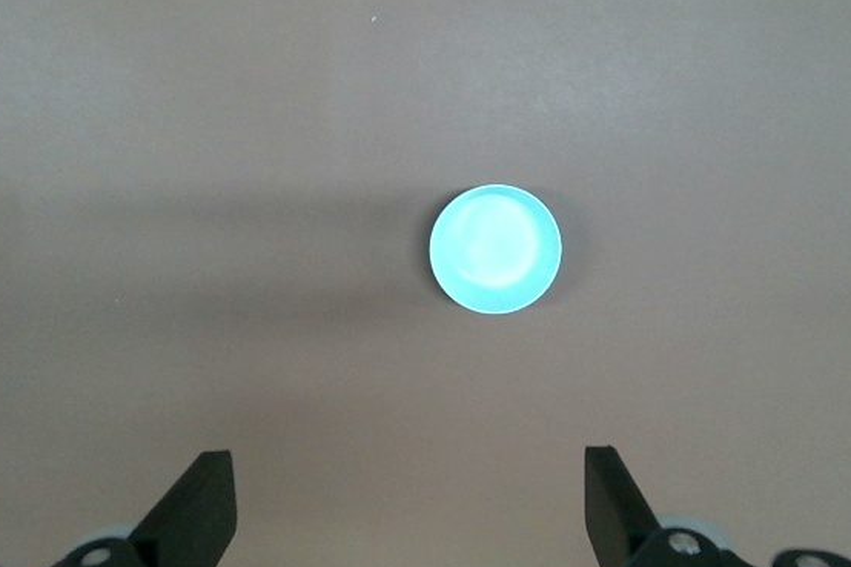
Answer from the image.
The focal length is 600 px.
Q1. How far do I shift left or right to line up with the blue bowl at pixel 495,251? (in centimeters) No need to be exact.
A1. 6 cm right

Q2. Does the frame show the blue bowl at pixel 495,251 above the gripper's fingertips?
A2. yes

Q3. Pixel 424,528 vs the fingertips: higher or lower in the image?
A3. lower

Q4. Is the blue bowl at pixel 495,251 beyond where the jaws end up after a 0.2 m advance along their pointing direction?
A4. yes

